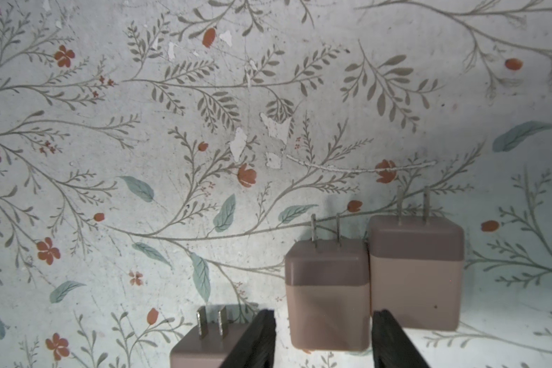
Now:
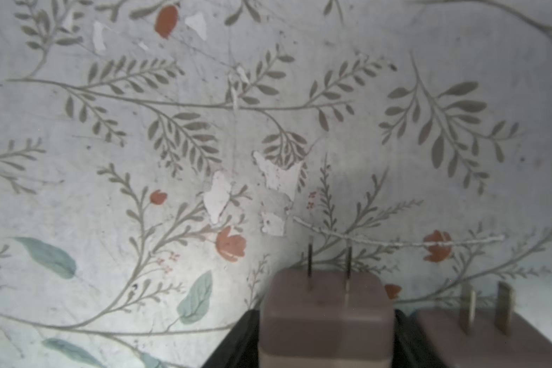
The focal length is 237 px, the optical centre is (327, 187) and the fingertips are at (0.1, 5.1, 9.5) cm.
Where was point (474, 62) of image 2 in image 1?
[402, 41]
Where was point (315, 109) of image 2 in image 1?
[298, 83]
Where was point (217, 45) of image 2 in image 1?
[238, 48]
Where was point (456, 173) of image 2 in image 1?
[396, 118]
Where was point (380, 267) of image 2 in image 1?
[346, 188]
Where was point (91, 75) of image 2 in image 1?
[166, 73]
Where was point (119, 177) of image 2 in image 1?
[180, 134]
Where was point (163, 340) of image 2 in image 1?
[204, 243]
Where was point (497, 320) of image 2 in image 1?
[423, 215]
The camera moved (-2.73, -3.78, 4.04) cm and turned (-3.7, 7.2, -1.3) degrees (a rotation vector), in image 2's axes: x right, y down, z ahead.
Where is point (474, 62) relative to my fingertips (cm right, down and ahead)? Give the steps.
In image 1: (402, 41)
Lens distortion: small
With the camera's turn undone = (402, 41) rotated by (3.7, -7.2, 1.3) degrees = (376, 26)
Parallax in x = 376 - 474 = -98 px
Pixels from centre = 376 - 327 = 49 px
Depth = (focal length * move right - pixels from centre * move ahead) / parallax = (237 * (-2.73) - 49 * 4.04) / (-98) = (-647.01 - 197.96) / (-98) = -844.97 / (-98) = 8.6 cm
Right of the camera ~ 5.4 cm
Down from the camera ~ -4.3 cm
Offset = (right, down, depth) - fingertips = (5.4, -4.3, 8.6) - (0.1, 5.1, 9.5) = (5.3, -9.4, -0.9) cm
Would the fingertips close on that exact spot? no
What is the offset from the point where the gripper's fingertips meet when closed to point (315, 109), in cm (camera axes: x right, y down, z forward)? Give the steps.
In image 1: (298, 83)
Lens distortion: small, but non-square pixels can throw off triangulation
Depth by eye ~ 8.8 cm
Right of the camera ~ -0.4 cm
Down from the camera ~ -2.7 cm
Offset = (right, down, depth) - fingertips = (-0.4, -2.7, 8.8) - (0.1, 5.1, 9.5) = (-0.5, -7.8, -0.7) cm
Would the fingertips close on that exact spot? no
